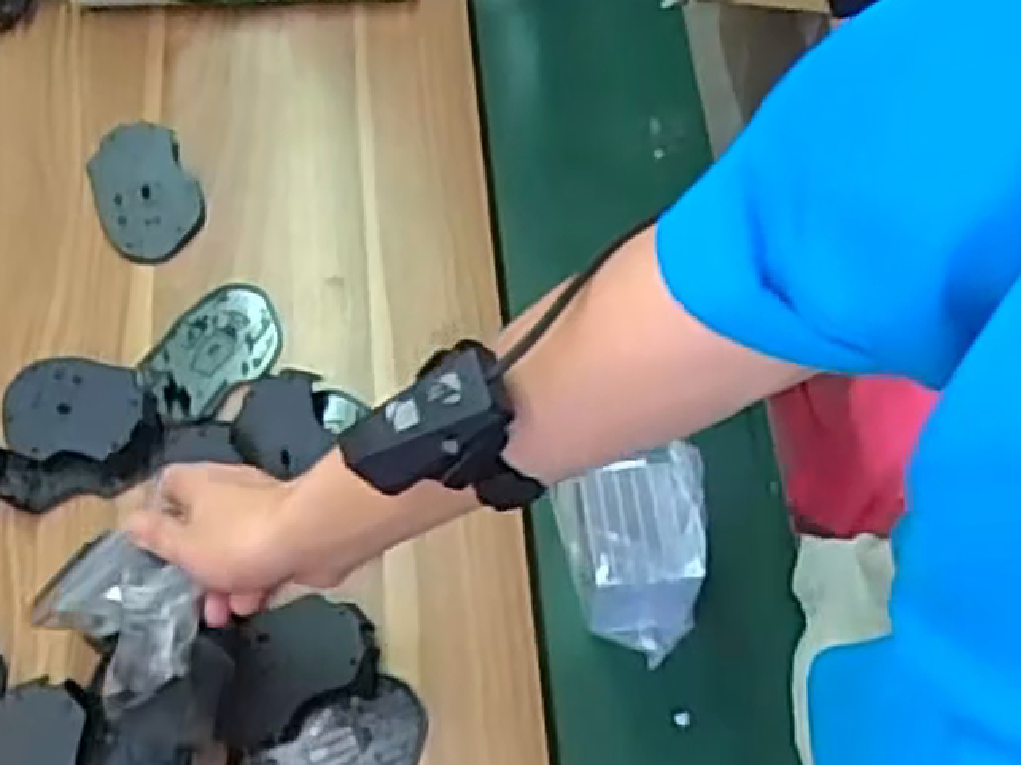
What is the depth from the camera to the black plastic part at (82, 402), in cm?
85.3
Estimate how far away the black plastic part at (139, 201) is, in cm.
94.2
